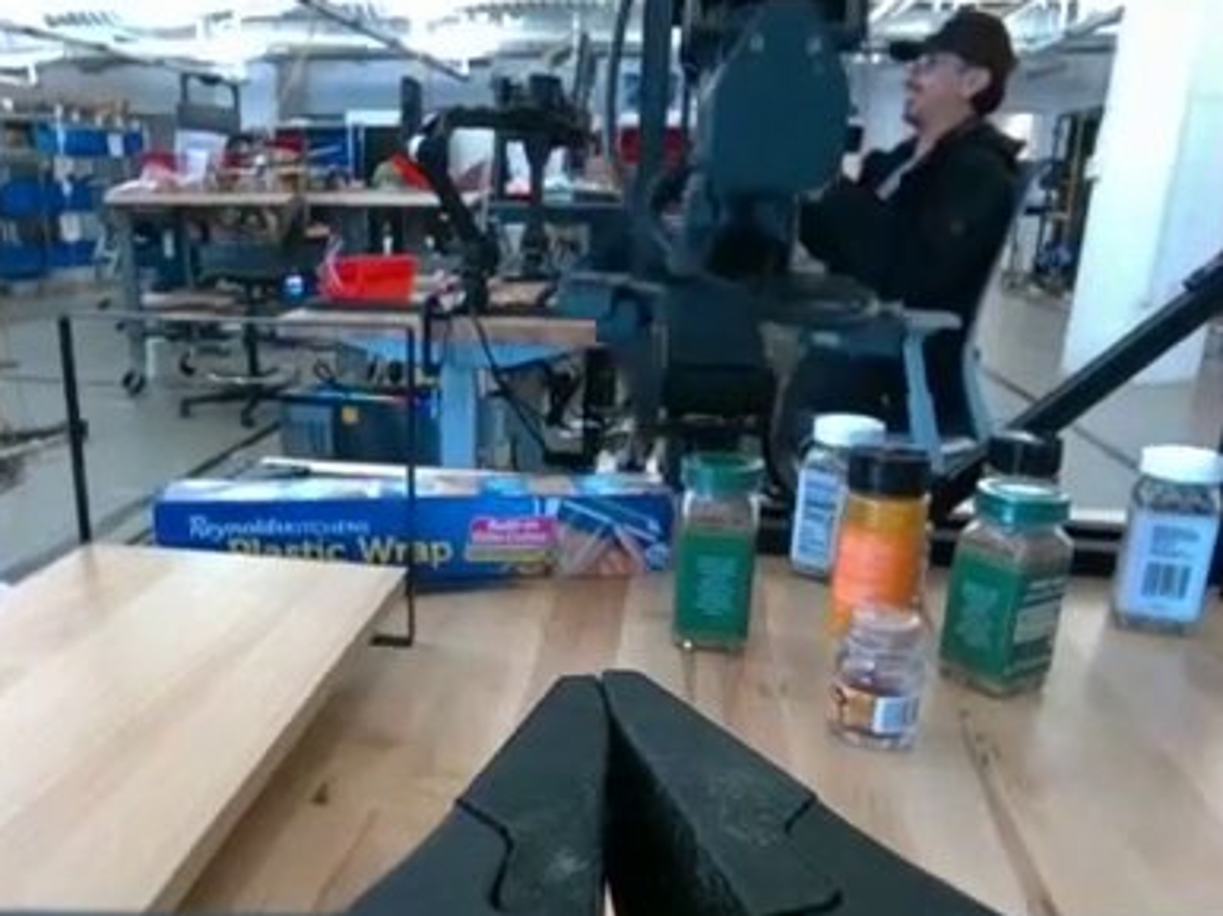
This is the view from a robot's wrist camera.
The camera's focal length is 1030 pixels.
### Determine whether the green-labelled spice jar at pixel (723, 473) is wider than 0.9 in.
yes

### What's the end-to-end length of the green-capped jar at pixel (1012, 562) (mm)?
114

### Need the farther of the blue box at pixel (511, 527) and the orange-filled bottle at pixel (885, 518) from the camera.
blue box

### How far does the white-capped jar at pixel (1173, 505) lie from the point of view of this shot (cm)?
59.4

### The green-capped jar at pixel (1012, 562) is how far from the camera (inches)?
20.5

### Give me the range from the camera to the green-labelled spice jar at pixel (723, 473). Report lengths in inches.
21.9

